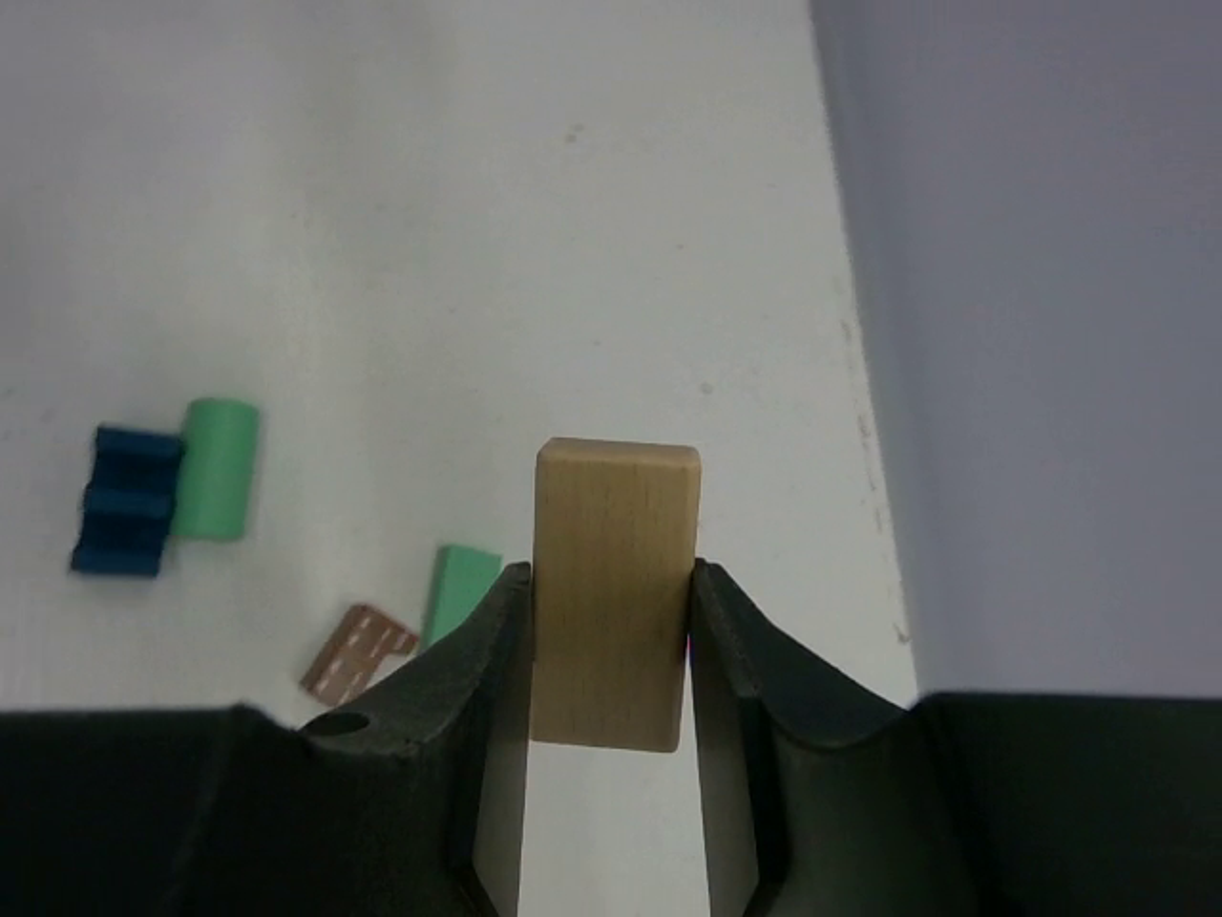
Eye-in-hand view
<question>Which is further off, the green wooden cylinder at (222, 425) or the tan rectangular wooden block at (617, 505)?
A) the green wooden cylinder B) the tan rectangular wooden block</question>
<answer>A</answer>
